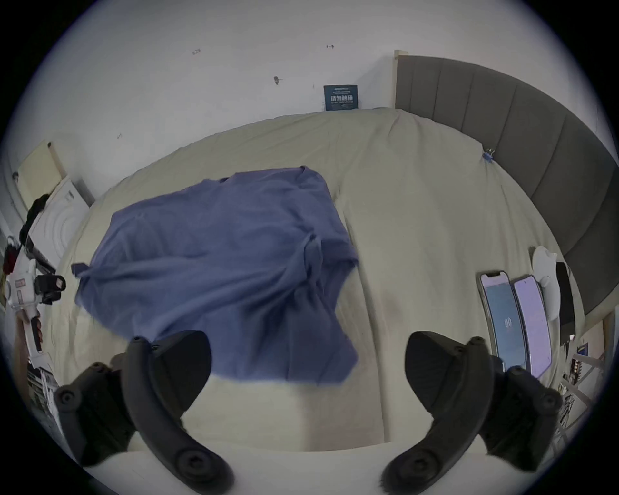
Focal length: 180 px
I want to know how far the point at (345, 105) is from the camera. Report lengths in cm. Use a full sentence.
The image puts the point at (345, 105) at a depth of 76.7cm.
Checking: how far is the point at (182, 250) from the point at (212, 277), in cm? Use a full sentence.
The actual distance between the point at (182, 250) and the point at (212, 277) is close to 9.4cm.
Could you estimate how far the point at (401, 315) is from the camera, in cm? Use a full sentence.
Looking through the camera, the point at (401, 315) is about 16.7cm away.
